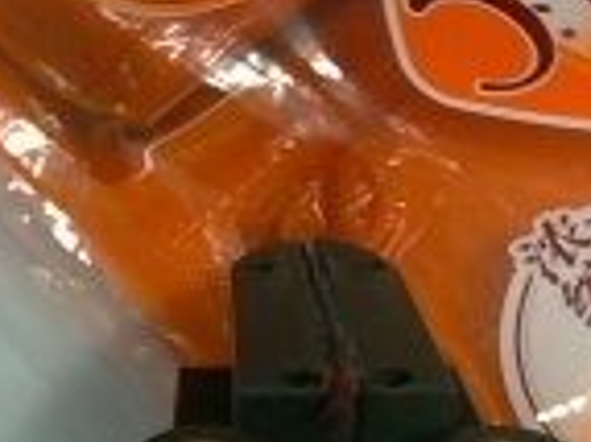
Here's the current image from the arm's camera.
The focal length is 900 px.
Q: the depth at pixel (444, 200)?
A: 10.3cm
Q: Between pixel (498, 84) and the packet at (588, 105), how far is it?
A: 1.2cm
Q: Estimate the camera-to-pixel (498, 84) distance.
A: 10.9cm
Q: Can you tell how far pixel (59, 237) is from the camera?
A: 9.9cm
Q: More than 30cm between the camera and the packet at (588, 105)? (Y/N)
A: N
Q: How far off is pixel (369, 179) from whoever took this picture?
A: 10.3cm
